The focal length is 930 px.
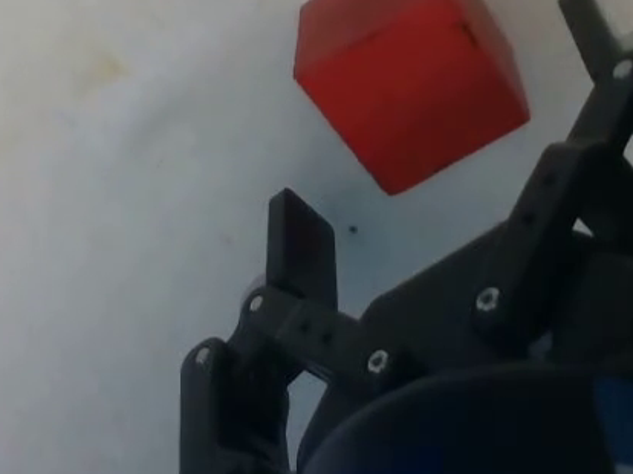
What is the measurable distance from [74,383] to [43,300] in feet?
0.149

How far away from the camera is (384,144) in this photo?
268mm

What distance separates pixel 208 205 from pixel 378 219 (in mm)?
63

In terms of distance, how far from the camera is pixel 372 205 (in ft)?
1.114

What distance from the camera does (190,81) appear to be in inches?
12.32

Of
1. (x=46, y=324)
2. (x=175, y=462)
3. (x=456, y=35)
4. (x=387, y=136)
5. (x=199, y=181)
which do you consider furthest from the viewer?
(x=175, y=462)

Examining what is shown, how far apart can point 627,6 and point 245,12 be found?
0.121m

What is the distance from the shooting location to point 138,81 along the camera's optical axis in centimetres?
31.4

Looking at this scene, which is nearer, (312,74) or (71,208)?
(312,74)

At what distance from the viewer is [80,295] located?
368 mm

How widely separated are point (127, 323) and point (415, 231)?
0.123 m

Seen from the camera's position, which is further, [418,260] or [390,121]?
[418,260]

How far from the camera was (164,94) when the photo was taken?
1.036ft

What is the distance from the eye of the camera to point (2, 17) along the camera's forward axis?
0.990ft

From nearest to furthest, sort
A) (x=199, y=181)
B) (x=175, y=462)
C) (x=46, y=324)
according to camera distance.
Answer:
(x=199, y=181), (x=46, y=324), (x=175, y=462)

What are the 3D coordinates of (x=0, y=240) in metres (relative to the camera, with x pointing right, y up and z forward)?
(-0.119, -0.001, 0.353)

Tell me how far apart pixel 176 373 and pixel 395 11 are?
204 millimetres

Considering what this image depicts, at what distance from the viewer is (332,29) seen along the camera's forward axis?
264 millimetres

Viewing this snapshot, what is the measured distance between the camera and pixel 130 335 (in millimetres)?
380

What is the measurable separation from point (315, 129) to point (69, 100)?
8.4 cm

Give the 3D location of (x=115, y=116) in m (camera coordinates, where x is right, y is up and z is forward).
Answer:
(-0.069, 0.041, 0.321)

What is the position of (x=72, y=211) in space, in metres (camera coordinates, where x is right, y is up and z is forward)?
(-0.090, 0.009, 0.345)

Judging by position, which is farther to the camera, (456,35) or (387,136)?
(387,136)
